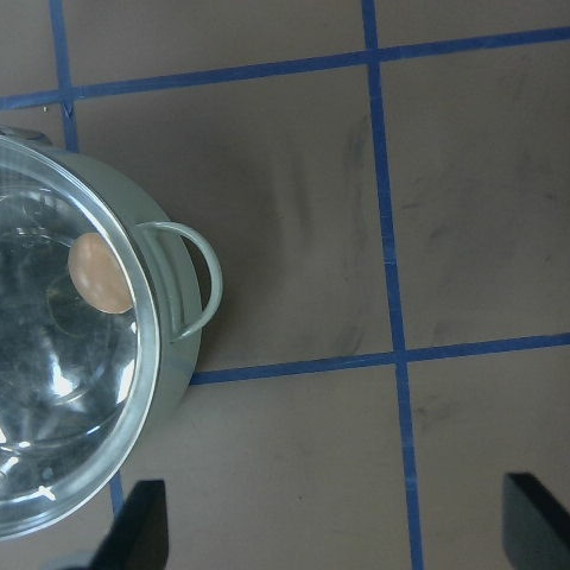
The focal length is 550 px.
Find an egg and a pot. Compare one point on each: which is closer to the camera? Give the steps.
Egg: at (97, 276), depth ≈ 36.1 cm
Pot: at (57, 315), depth ≈ 40.3 cm
Comparison: 36.1 < 40.3
Closer to the camera: egg
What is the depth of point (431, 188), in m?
0.432
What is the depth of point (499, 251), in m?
0.435
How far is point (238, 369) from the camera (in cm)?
44.5
